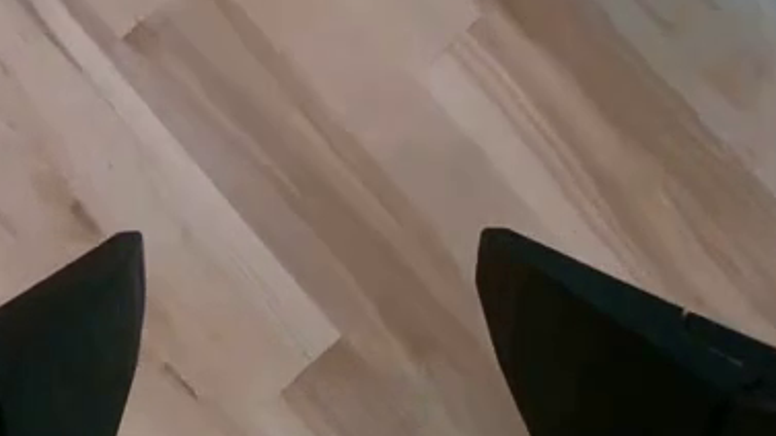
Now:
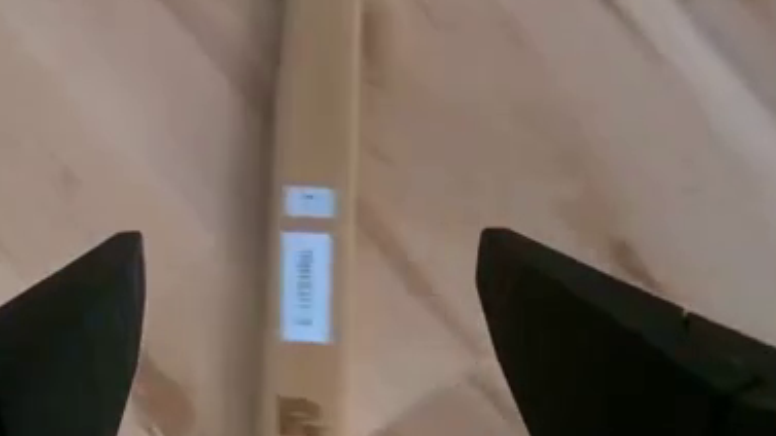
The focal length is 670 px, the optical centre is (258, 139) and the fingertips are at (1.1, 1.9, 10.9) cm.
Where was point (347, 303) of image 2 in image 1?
out of view
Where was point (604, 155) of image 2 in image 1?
[61, 145]
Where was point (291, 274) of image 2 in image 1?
out of view
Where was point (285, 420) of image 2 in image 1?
out of view
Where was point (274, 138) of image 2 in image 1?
out of view
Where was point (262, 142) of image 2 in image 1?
out of view
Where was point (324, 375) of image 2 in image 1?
out of view
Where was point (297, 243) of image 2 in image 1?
out of view
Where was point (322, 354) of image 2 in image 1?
out of view
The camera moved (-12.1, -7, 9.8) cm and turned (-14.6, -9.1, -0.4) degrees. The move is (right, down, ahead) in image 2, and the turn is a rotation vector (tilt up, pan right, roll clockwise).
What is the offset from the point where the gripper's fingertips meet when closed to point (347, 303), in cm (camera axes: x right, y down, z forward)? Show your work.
In image 1: out of view, so can't triangulate
Depth: about 17.5 cm
Right of the camera = (x - centre x) * depth / focal length = (347 - 258) * 17.5 / 670 = 2.3 cm
Down from the camera = (y - centre y) * depth / focal length = (303 - 139) * 17.5 / 670 = 4.3 cm
From the fingertips = (right, down, depth) - fingertips = (2.3, 4.3, 17.5) - (1.1, 1.9, 10.9) = (1.2, 2.4, 6.6) cm
Between the fingers? no
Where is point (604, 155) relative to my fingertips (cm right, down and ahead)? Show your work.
In image 1: (61, 145)
Lens distortion: small
Corrected for the turn = (61, 145) rotated by (14.6, 9.1, 0.4) degrees = (169, -28)
Parallax in x = 169 - 604 = -435 px
Pixels from centre = 169 - 258 = -89 px
Depth = (focal length * move right - pixels from centre * move ahead) / parallax = (670 * (-12.1) - (-89) * 9.8) / (-435) = (-8107 - (-872.2)) / (-435) = -7234.8 / (-435) = 16.6 cm
Right of the camera = (x - centre x) * depth / focal length = (604 - 258) * 16.6 / 670 = 8.6 cm
Down from the camera = (y - centre y) * depth / focal length = (155 - 139) * 16.6 / 670 = 0.4 cm
From the fingertips = (right, down, depth) - fingertips = (8.6, 0.4, 16.6) - (1.1, 1.9, 10.9) = (7.5, -1.5, 5.7) cm
Between the fingers? no
